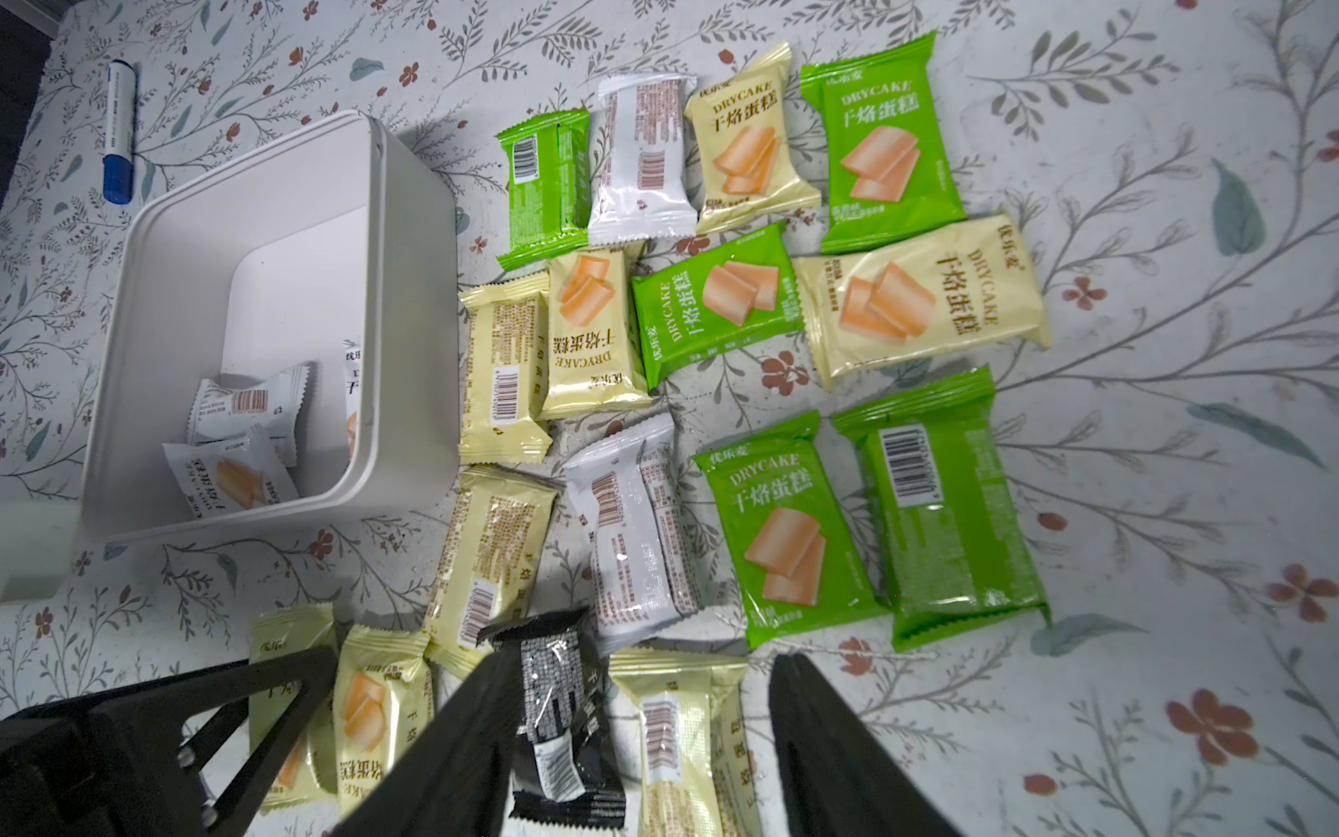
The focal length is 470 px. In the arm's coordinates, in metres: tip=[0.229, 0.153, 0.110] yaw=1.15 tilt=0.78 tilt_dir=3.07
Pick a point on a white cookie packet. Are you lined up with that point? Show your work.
White cookie packet: at (621, 475)
Going straight down, the gripper lands at: (732, 610)
Gap right in the image ~ -0.043 m
Gap up in the image ~ 0.051 m
Image right, in the arm's axes = (cos(yaw), sin(yaw)) = (cos(1.15), sin(1.15)) = (0.408, 0.913)
Image up, in the arm's axes = (-sin(yaw), cos(yaw)) = (-0.913, 0.408)
Move = gap right * image right + gap up * image up = -0.043 * (0.408, 0.913) + 0.051 * (-0.913, 0.408) = (-0.064, -0.018) m
Goal = tip + move = (0.229, 0.153) + (-0.064, -0.018) = (0.165, 0.135) m
Distance to move = sqrt((-0.064)**2 + (-0.018)**2) = 0.066 m
Lined up (within 0.02 m)? 0.066 >= 0.02, so no
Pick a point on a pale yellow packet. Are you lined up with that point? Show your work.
Pale yellow packet: at (941, 291)
Going straight down, the gripper lands at: (732, 610)
Gap right in the image ~ 0.086 m
Gap up in the image ~ 0.112 m
Image right, in the arm's axes = (cos(yaw), sin(yaw)) = (cos(1.15), sin(1.15)) = (0.408, 0.913)
Image up, in the arm's axes = (-sin(yaw), cos(yaw)) = (-0.913, 0.408)
Move = gap right * image right + gap up * image up = 0.086 * (0.408, 0.913) + 0.112 * (-0.913, 0.408) = (-0.067, 0.124) m
Goal = tip + move = (0.229, 0.153) + (-0.067, 0.124) = (0.162, 0.277) m
Distance to move = sqrt((-0.067)**2 + 0.124**2) = 0.141 m
Lined up (within 0.02 m)? 0.141 >= 0.02, so no
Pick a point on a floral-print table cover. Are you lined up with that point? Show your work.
Floral-print table cover: at (1141, 123)
Going straight down, the gripper lands at: (732, 610)
Gap right in the image ~ 0.165 m
Gap up in the image ~ 0.174 m
Image right, in the arm's axes = (cos(yaw), sin(yaw)) = (cos(1.15), sin(1.15)) = (0.408, 0.913)
Image up, in the arm's axes = (-sin(yaw), cos(yaw)) = (-0.913, 0.408)
Move = gap right * image right + gap up * image up = 0.165 * (0.408, 0.913) + 0.174 * (-0.913, 0.408) = (-0.092, 0.222) m
Goal = tip + move = (0.229, 0.153) + (-0.092, 0.222) = (0.137, 0.375) m
Distance to move = sqrt((-0.092)**2 + 0.222**2) = 0.240 m
Lined up (within 0.02 m)? 0.240 >= 0.02, so no
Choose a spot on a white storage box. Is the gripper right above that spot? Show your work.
White storage box: at (300, 251)
Going straight down, the gripper lands at: (732, 610)
Gap right in the image ~ -0.282 m
Gap up in the image ~ 0.198 m
Image right, in the arm's axes = (cos(yaw), sin(yaw)) = (cos(1.15), sin(1.15)) = (0.408, 0.913)
Image up, in the arm's axes = (-sin(yaw), cos(yaw)) = (-0.913, 0.408)
Move = gap right * image right + gap up * image up = -0.282 * (0.408, 0.913) + 0.198 * (-0.913, 0.408) = (-0.296, -0.177) m
Goal = tip + move = (0.229, 0.153) + (-0.296, -0.177) = (-0.067, -0.024) m
Distance to move = sqrt((-0.296)**2 + (-0.177)**2) = 0.345 m
Lined up (within 0.02 m)? 0.345 >= 0.02, so no
